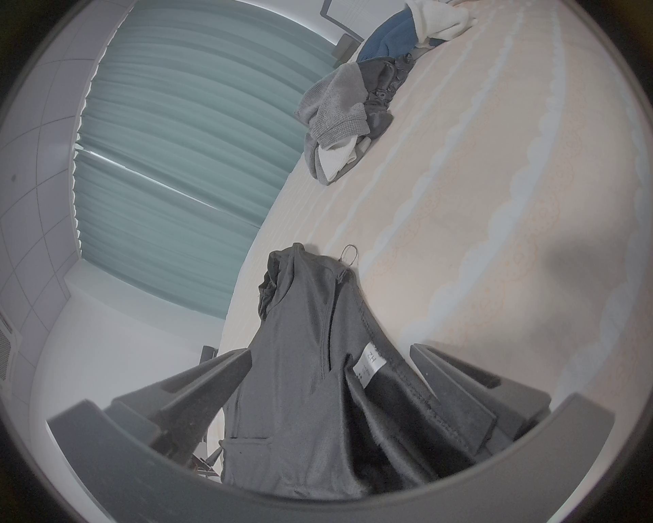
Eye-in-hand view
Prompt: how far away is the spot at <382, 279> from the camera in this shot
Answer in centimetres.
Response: Roughly 14.0 cm.

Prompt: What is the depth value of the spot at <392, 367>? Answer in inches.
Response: Roughly 3.9 in.

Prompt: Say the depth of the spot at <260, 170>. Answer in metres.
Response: Roughly 1.293 m.

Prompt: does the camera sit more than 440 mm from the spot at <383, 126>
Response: No.

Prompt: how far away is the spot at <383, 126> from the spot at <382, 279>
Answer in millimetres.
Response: Roughly 233 mm.

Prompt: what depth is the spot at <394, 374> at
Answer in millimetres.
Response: Roughly 95 mm.

